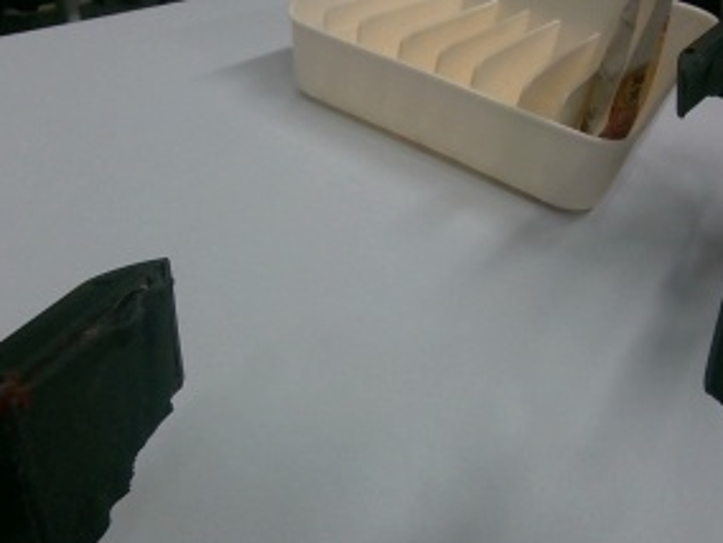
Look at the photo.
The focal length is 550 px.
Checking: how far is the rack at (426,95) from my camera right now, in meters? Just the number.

0.303

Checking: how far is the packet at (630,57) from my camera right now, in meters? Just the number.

0.256

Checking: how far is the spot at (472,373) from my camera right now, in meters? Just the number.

0.212

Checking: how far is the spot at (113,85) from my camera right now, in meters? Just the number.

0.354

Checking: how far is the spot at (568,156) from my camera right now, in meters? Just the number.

0.273

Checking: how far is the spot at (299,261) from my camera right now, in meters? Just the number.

0.250

